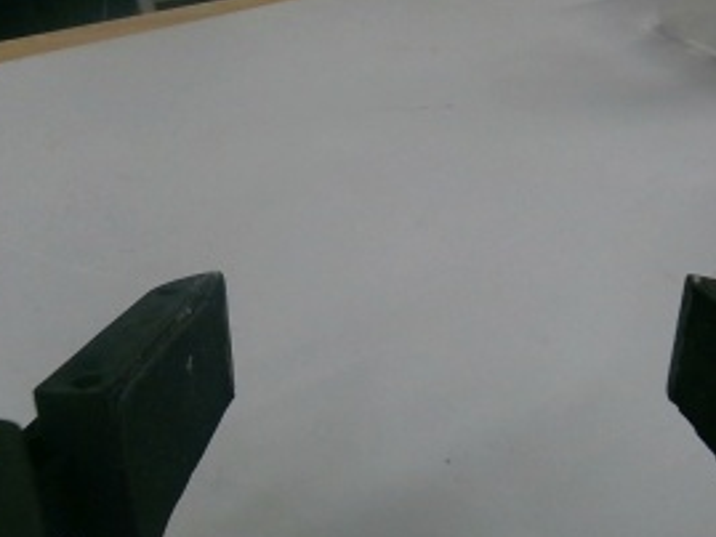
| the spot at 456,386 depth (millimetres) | 182 |
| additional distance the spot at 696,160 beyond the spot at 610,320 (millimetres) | 67 |
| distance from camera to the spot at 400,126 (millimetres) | 293 |
